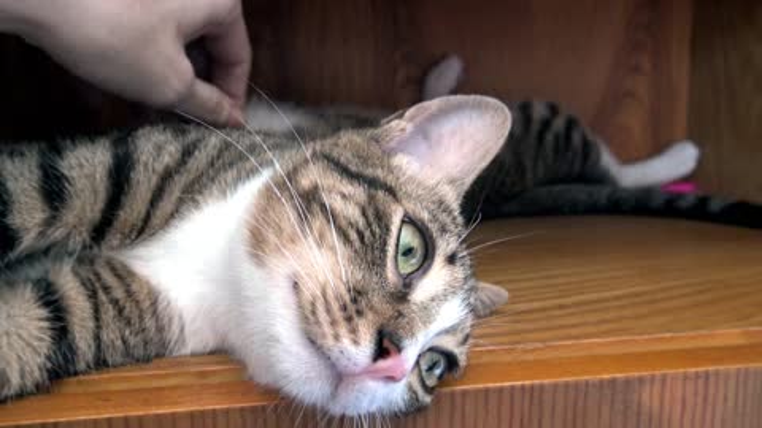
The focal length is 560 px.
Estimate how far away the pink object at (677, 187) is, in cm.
38.9
